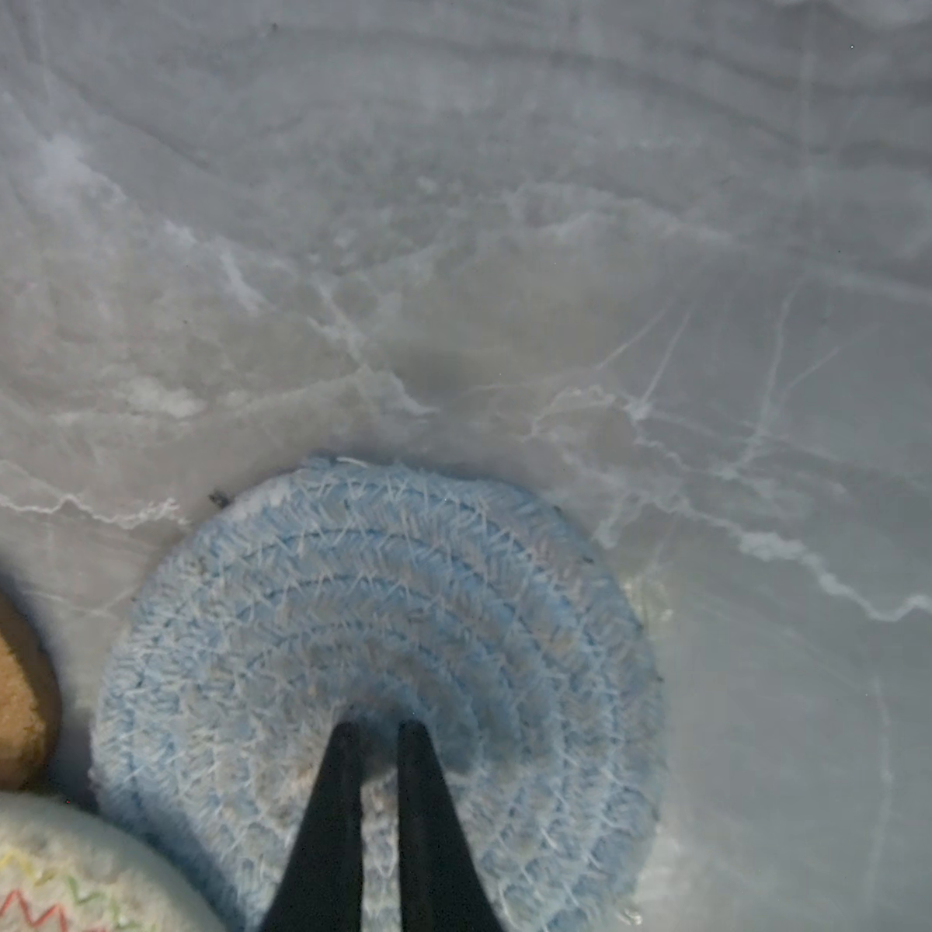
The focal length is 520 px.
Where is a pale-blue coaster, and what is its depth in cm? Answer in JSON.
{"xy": [380, 596], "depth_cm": 9.5}
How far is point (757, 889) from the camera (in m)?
0.10
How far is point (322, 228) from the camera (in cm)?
9.6
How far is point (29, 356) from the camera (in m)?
0.10
